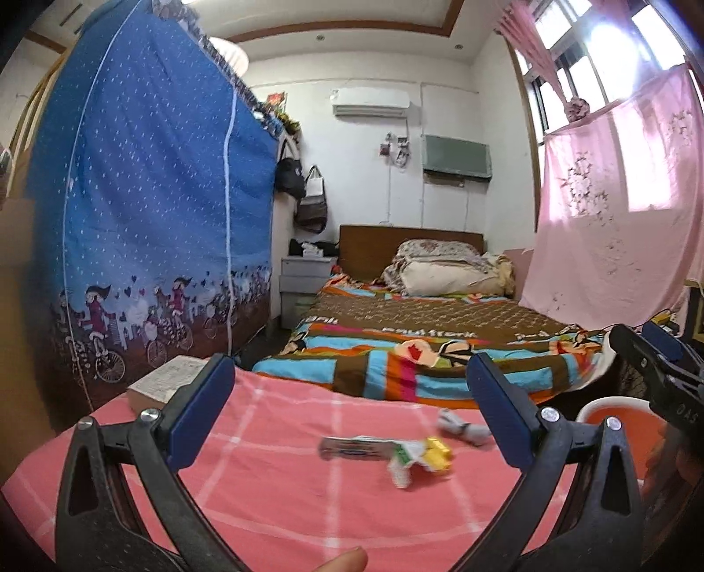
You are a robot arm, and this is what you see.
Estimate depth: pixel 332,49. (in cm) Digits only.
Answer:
234.9
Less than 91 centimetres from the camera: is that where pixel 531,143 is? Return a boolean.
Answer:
False
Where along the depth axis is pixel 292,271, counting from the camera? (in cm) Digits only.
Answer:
220.9
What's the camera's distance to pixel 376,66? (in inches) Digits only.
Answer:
94.4
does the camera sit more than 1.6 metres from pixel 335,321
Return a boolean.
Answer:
False
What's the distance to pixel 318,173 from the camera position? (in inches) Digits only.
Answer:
101.4
